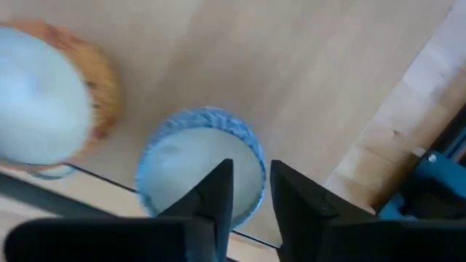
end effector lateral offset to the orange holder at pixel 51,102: Left 8.5cm
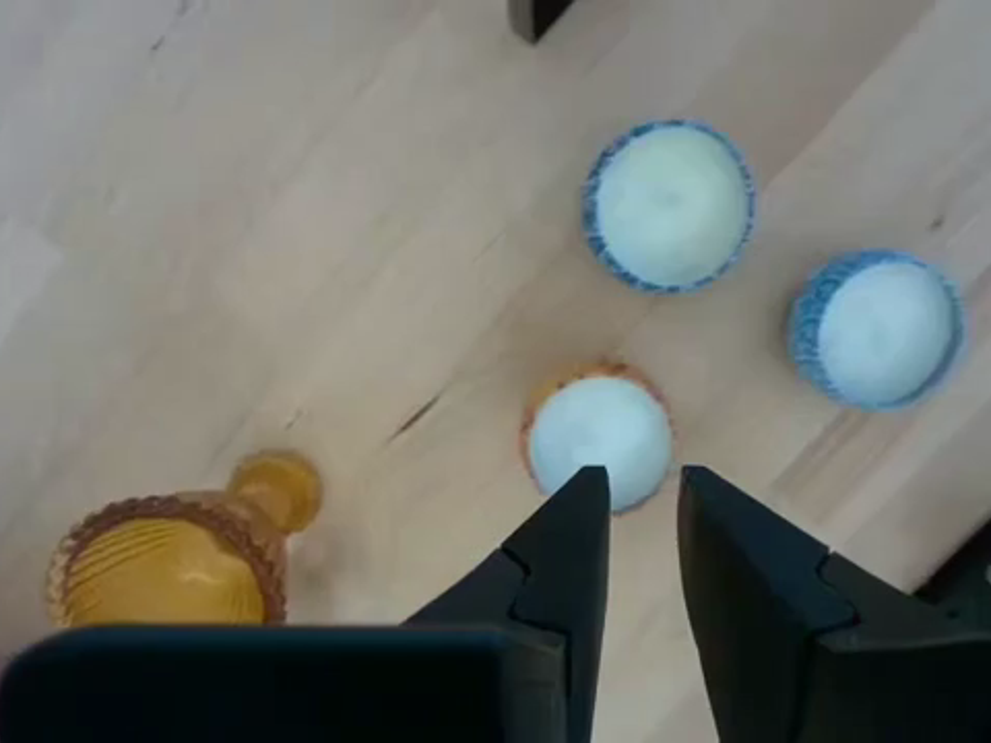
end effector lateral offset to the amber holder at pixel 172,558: Left 13.0cm
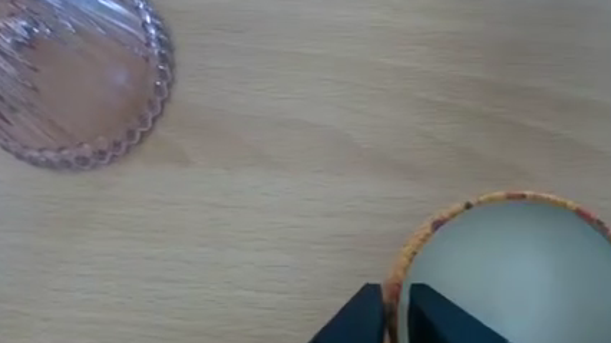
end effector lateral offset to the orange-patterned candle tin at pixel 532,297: Right 3.2cm
